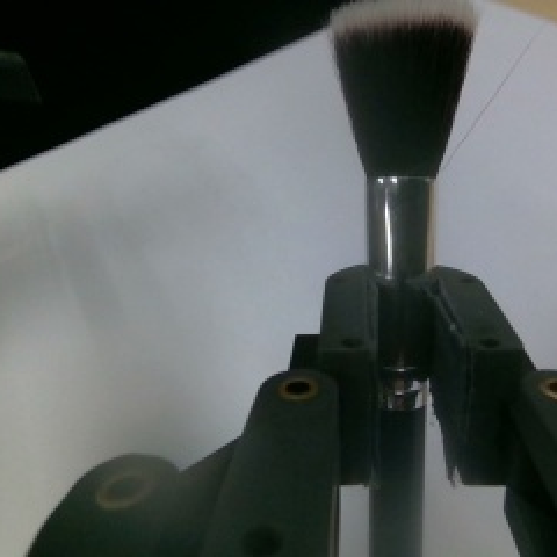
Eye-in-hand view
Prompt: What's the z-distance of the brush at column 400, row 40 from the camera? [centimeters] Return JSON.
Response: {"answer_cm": 7.6}

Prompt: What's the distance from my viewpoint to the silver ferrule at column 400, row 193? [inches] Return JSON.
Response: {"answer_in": 3.3}

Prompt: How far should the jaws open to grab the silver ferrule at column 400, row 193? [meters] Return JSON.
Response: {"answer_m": 0.011}

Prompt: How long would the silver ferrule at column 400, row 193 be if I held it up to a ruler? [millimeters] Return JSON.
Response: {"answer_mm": 18}

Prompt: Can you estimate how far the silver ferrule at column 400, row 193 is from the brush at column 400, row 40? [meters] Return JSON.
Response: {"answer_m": 0.023}

